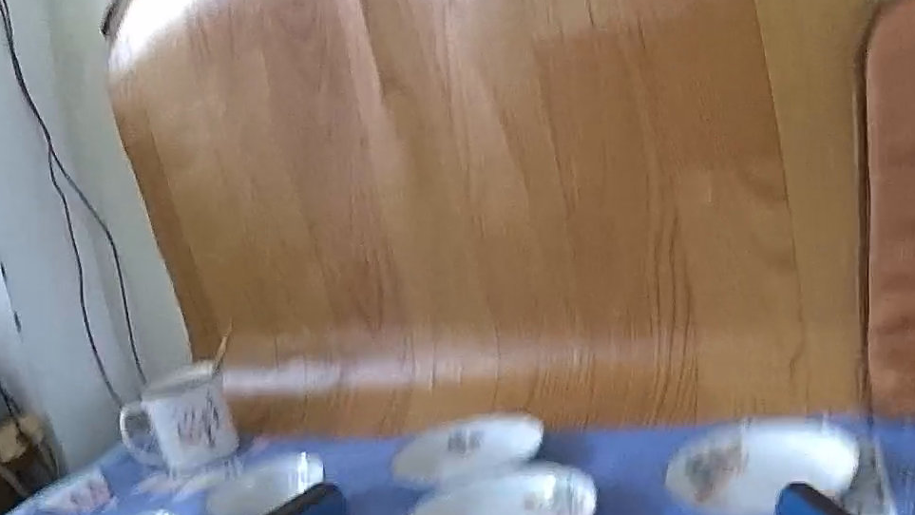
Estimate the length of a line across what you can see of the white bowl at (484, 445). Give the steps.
Real span: about 11.9 cm
Edges: (392, 469), (543, 428)
Apparent span = sqrt((543 - 392)^2 + (469 - 428)^2) = 156 px
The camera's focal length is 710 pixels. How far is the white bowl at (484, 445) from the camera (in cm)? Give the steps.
Depth = focal length * real span / apparent span = 710 * 11.9 / 156 = 54.2 cm
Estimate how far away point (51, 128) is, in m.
0.711
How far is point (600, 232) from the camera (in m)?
0.573
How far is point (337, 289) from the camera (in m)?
0.676
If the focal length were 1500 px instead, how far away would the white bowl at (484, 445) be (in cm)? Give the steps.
Depth = focal length * real span / apparent span = 1500 * 11.9 / 156 = 114.4 cm
